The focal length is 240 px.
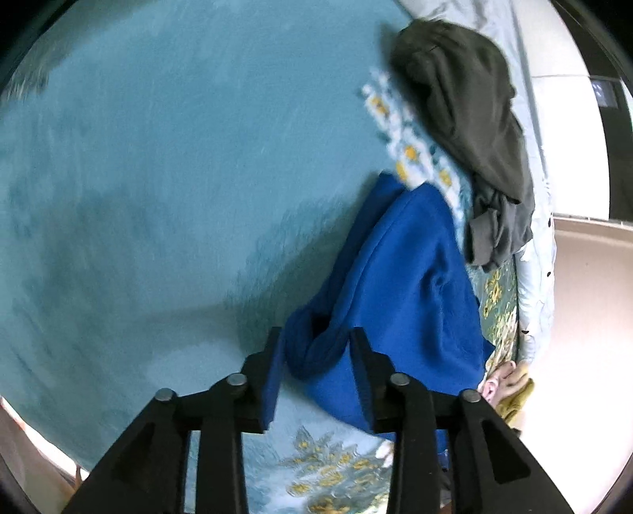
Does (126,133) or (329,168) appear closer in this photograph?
(126,133)

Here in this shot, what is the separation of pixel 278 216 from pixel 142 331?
0.135m

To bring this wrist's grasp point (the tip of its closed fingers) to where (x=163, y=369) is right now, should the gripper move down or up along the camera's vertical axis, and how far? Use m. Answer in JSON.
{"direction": "down", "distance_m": 0.041}

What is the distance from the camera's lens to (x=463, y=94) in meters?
0.188

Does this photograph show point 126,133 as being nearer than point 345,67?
Yes

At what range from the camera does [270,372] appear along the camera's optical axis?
0.290ft

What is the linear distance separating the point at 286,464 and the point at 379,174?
32.4cm

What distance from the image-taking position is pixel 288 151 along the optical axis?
0.174m

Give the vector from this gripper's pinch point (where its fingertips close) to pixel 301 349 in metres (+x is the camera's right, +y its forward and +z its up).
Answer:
(-0.008, 0.025, -0.017)

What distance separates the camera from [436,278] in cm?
21.3

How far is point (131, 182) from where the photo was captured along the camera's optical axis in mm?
125

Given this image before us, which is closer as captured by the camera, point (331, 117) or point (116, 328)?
point (116, 328)

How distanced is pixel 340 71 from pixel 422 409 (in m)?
0.274

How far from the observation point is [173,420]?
0.057m

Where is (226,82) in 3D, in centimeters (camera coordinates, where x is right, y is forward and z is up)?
(-6.9, 14.0, 14.9)

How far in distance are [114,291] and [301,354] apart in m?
0.140

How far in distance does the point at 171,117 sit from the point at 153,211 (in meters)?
0.071

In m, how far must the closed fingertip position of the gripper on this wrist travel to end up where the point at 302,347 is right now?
0.031

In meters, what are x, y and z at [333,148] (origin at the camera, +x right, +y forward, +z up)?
(0.017, 0.193, 0.106)

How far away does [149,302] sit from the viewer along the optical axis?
143 millimetres

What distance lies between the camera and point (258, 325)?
18.2cm

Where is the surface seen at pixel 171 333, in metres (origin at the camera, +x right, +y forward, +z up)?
(-0.104, 0.153, -0.046)

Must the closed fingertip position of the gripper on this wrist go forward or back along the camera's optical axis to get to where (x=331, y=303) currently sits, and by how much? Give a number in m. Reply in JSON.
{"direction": "forward", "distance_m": 0.048}

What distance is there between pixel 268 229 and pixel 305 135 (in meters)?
0.085

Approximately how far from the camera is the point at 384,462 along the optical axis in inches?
12.29
